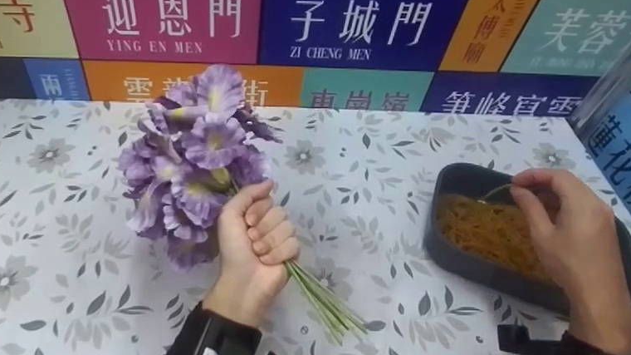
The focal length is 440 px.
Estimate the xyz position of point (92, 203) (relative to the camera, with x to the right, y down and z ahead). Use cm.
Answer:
(-33.4, 4.0, 61.4)

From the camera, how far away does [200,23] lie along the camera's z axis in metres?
0.669

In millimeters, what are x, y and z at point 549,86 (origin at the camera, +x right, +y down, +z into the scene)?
(407, -162, 861)

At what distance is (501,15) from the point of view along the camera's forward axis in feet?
2.392

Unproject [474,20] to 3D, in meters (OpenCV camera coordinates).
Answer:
(0.244, -0.246, 0.732)

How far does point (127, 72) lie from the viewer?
721mm

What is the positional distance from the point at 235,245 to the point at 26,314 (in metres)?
0.314

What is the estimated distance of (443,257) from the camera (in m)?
0.655

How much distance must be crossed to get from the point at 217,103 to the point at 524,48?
565mm

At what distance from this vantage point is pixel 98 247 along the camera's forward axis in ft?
1.878

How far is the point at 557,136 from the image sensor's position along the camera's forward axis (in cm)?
87.5

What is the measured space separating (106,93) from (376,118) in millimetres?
501

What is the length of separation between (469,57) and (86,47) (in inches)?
25.30

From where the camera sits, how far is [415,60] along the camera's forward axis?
779 millimetres

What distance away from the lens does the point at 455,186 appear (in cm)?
69.8

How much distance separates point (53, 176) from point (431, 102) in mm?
672

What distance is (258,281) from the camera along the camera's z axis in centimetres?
41.6

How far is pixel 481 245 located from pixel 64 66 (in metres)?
0.721
